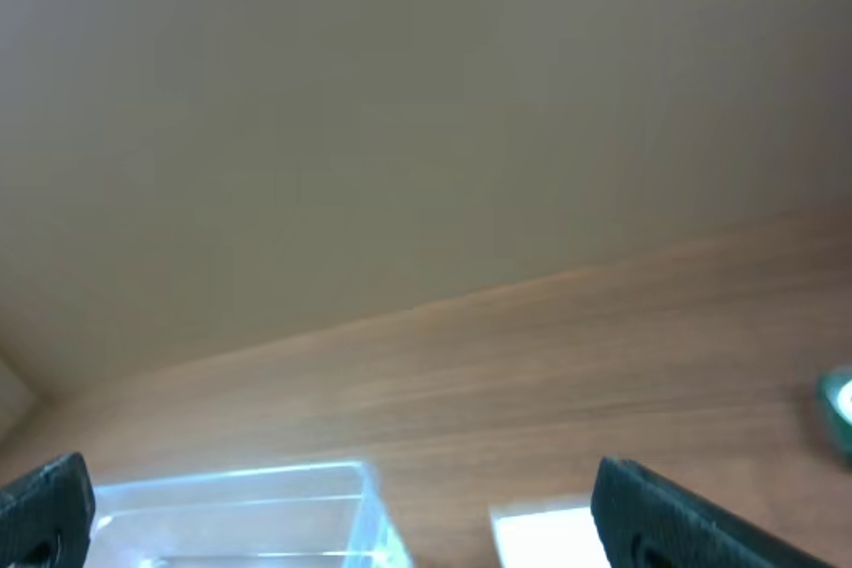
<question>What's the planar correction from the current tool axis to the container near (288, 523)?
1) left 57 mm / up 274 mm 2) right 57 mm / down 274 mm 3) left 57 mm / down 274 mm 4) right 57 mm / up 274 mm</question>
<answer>3</answer>
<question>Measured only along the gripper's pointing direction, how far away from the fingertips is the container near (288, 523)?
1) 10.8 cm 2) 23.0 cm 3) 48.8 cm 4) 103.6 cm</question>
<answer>2</answer>
